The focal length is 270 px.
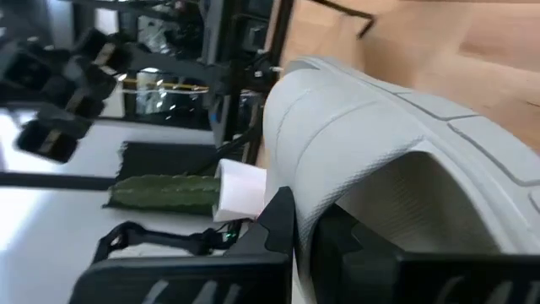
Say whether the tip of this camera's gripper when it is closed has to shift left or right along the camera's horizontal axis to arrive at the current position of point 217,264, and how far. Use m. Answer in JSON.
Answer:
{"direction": "left", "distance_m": 0.018}

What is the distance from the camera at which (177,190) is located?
590 mm

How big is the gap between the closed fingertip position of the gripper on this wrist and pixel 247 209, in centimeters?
51.6

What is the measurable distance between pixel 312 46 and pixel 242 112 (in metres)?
0.654

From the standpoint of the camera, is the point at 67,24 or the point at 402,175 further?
the point at 67,24

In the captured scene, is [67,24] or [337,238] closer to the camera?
[337,238]

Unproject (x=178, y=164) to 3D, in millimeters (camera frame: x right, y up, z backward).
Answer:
(-1199, -147, -3401)

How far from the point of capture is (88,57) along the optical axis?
0.369 metres

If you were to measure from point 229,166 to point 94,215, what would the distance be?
3156mm

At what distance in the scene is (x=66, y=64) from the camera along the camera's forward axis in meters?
0.360

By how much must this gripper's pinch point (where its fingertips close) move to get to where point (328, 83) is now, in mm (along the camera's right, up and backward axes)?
(15, 51, -18)

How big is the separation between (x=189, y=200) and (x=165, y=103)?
131.29 inches

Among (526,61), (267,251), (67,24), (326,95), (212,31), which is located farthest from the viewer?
(67,24)

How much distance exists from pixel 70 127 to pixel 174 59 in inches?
14.88

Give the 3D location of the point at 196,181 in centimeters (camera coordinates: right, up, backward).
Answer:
(-17.5, -6.4, -61.0)

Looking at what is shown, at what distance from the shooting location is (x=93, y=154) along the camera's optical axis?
3.372m

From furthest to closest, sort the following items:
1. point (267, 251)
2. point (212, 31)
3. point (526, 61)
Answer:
point (212, 31), point (526, 61), point (267, 251)

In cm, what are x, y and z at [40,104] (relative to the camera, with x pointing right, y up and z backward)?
(-30.5, 6.3, -35.3)

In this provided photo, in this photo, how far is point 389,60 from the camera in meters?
0.337

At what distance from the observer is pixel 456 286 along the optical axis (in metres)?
0.035

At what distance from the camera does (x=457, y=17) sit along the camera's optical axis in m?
0.255

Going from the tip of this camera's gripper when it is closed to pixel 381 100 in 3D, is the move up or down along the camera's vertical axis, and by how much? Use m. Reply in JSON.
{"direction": "up", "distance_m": 0.037}

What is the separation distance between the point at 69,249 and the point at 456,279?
145.83 inches

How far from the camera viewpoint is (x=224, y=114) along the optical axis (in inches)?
45.68

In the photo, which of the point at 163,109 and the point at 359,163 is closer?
the point at 359,163

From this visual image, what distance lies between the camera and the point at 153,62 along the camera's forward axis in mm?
673

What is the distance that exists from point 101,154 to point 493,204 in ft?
13.130
